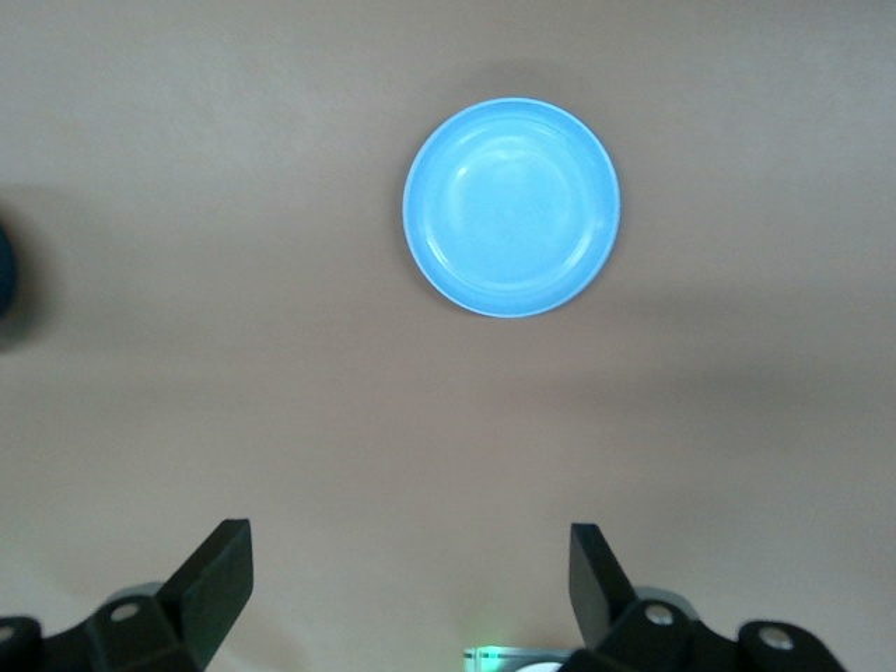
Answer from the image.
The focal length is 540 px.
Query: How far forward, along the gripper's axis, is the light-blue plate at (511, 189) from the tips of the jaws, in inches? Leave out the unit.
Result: 14.4
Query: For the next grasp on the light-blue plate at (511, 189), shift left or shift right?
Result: right
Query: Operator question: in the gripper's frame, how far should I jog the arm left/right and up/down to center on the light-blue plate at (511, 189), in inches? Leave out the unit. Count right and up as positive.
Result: 2.8, 6.2
